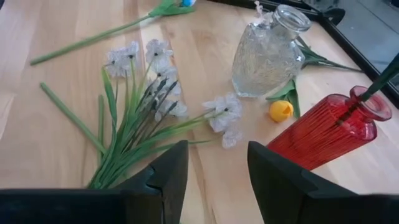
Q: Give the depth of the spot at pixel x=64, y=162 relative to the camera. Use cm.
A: approximately 18.8cm
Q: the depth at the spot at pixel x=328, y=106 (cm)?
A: approximately 18.0cm
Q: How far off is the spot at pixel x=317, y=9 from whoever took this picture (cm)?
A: approximately 59.7cm
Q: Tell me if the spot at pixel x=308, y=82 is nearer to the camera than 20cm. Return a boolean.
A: false
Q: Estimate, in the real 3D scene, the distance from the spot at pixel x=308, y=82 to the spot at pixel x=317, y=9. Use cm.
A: approximately 35.0cm
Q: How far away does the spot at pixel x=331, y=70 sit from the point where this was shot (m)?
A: approximately 0.451m
